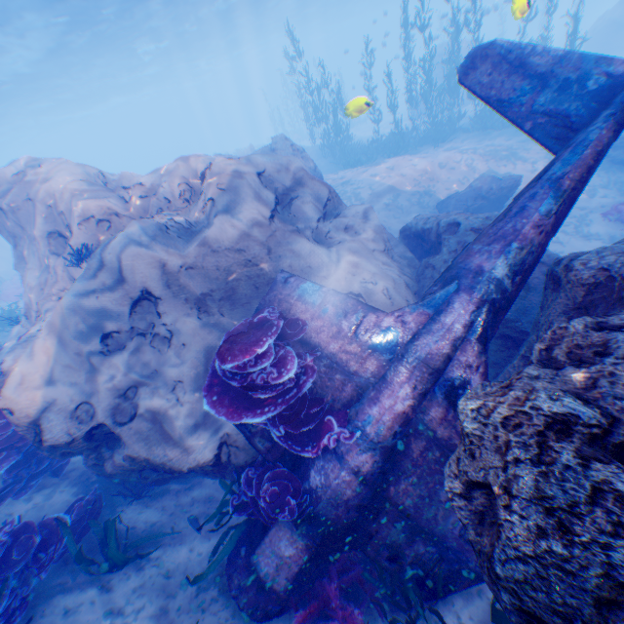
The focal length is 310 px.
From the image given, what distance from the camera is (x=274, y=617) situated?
14.1 feet

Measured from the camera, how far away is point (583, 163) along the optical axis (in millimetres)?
3979

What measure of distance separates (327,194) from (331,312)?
3729 mm

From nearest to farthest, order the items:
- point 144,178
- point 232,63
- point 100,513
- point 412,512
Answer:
point 412,512 → point 100,513 → point 144,178 → point 232,63

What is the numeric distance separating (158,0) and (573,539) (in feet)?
106

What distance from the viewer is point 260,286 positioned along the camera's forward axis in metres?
6.15

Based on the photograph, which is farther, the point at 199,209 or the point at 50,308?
the point at 50,308

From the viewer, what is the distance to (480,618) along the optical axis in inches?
142

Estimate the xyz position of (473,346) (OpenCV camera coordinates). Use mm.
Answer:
(2008, 431, 3883)

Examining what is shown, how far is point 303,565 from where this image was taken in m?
3.82

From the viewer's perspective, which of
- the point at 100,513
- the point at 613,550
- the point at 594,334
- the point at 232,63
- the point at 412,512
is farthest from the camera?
the point at 232,63

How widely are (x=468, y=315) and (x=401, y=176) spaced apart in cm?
1182

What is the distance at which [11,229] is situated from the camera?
9172 millimetres

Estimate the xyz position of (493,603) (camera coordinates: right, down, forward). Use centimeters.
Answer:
(178, 285, 305)

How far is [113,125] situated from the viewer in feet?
258

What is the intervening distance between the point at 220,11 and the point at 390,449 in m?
38.4

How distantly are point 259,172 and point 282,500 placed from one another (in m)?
6.02

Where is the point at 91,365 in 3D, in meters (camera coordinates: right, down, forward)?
(-3.87, 0.93, 5.47)

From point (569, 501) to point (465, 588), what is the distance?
9.86 ft

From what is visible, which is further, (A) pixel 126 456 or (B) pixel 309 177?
(B) pixel 309 177

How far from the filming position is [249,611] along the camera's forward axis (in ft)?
14.0

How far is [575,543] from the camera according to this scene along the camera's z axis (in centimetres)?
182
